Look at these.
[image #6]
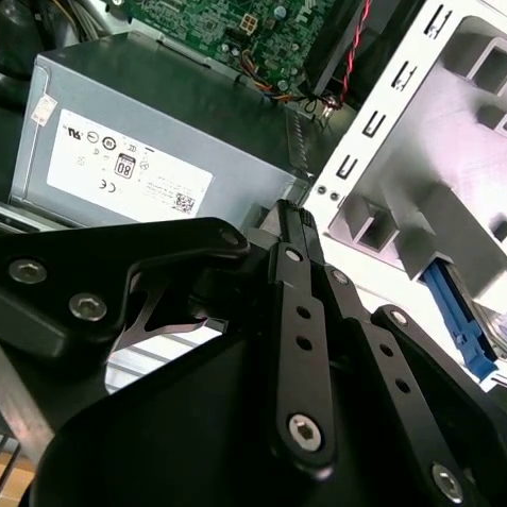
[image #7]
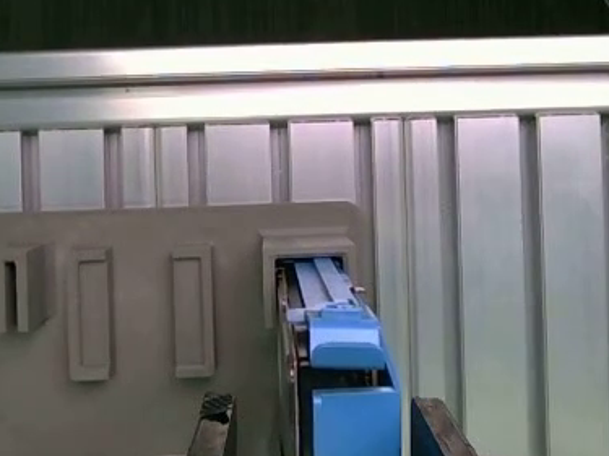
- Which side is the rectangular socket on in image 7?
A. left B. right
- A.
